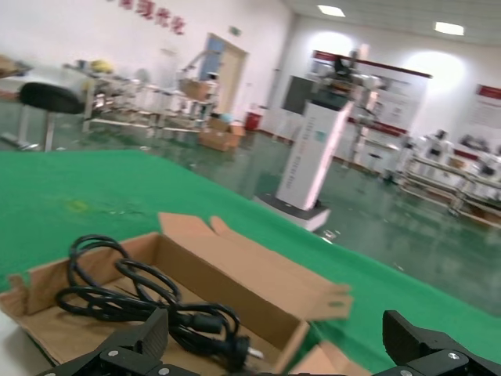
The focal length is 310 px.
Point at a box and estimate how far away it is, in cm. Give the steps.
Location: (197, 90)
Endpoints: (181, 88), (208, 92)
Apparent size = √((208 − 181)² + (92 − 88)²) = 27 px
True size ≈ 48.3 cm
Depth = focal length × true size / apparent size = 310 × 48.3 / 27 = 554.6 cm
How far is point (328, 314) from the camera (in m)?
0.385
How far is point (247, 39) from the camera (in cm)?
624.4
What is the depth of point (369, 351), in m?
0.414
